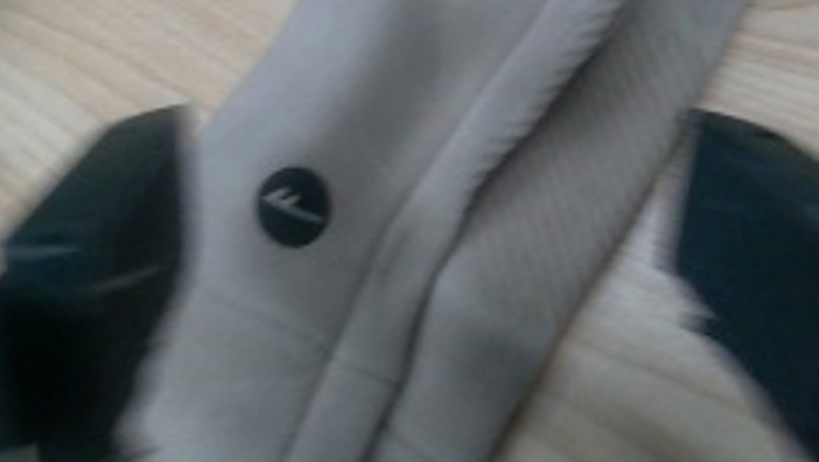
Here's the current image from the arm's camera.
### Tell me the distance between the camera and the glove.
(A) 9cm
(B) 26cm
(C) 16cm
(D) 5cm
(C)

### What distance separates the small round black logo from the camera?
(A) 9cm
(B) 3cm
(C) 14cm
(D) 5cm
(C)

